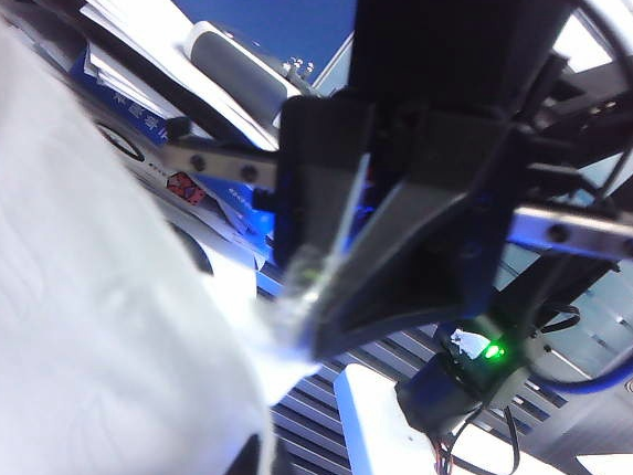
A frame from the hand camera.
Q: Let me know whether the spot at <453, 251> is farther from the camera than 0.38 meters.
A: no
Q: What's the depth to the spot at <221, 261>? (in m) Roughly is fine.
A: Maybe 0.48 meters.
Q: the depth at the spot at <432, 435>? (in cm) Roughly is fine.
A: Estimated at 47 centimeters.
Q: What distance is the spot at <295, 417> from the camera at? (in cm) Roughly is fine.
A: Around 103 centimeters.
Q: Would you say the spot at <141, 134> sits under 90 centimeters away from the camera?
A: yes
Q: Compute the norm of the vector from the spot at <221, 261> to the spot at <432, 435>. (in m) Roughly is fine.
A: It comes to 0.26 meters.
